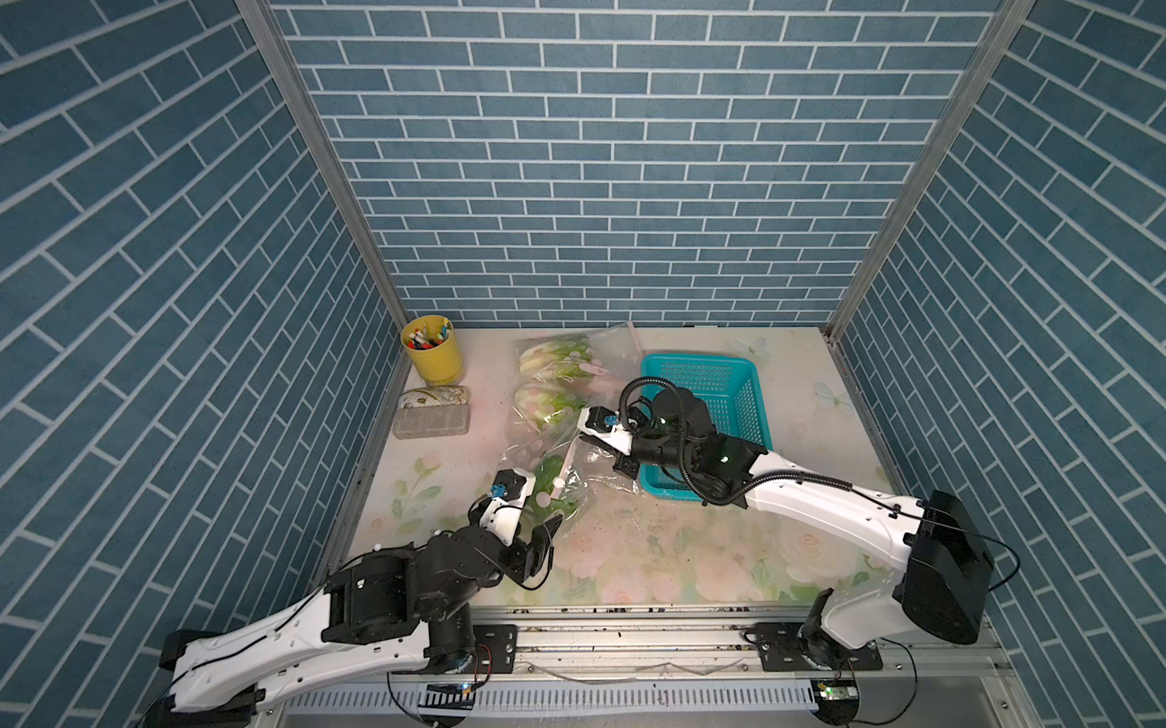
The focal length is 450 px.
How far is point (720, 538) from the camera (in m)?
0.883
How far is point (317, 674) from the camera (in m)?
0.558
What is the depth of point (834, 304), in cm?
121.1
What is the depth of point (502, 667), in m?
0.733
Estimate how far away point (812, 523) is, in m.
0.520
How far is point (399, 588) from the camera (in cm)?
48.3
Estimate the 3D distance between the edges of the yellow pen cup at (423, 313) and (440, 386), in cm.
17.6
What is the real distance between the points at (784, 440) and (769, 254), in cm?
44.8
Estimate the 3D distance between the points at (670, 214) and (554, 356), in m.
0.420
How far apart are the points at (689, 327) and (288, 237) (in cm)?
94.1
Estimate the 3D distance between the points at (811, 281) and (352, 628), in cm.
116.1
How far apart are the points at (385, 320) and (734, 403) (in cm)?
90.9
